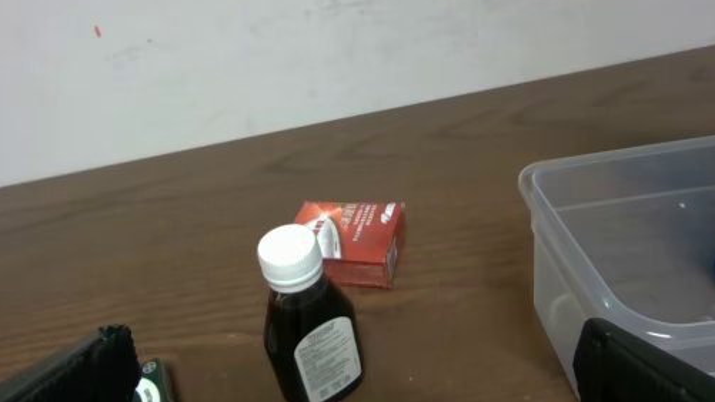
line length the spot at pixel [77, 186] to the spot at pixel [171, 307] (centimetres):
30
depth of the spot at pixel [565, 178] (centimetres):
27
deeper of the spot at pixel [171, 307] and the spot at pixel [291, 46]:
spot at pixel [291, 46]
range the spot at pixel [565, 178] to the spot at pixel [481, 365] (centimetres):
12
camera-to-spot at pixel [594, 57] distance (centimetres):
61
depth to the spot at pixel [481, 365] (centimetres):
28
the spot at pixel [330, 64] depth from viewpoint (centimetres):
57
